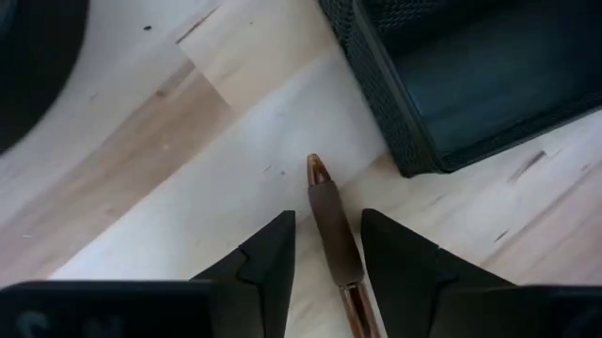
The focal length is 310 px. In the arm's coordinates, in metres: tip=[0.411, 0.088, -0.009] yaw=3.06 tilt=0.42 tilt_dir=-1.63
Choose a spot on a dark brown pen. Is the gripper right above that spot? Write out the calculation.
Dark brown pen: pixel (324, 211)
Spot straight below the gripper: (331, 224)
Offset right in the picture ≈ -0.003 m
Offset up in the picture ≈ 0.006 m
Picture right, in the arm's axes = (cos(yaw), sin(yaw)) = (cos(3.06), sin(3.06)) = (-0.997, 0.082)
Picture up, in the arm's axes = (-sin(yaw), cos(yaw)) = (-0.082, -0.997)
Move = offset right × picture right + offset up × picture up = -0.003 × (-0.997, 0.082) + 0.006 × (-0.082, -0.997) = (0.002, -0.006) m
Target = tip + move = (0.411, 0.088) + (0.002, -0.006) = (0.413, 0.082) m
Length of the move = √(0.002² + (-0.006)²) = 0.006 m
Lined up (within 0.02 m)? 0.006 < 0.02, so yes
